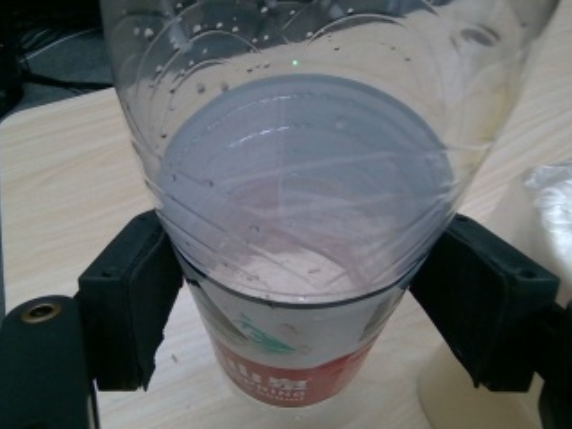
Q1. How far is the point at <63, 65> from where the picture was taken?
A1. 60.7 in

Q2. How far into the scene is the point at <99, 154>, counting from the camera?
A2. 13.3 in

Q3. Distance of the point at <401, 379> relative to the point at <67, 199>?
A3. 10.9 in

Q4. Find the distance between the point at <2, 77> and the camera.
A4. 52.9 in

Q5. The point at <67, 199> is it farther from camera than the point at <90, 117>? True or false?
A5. false

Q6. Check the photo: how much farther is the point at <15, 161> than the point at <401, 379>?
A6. 4.0 in

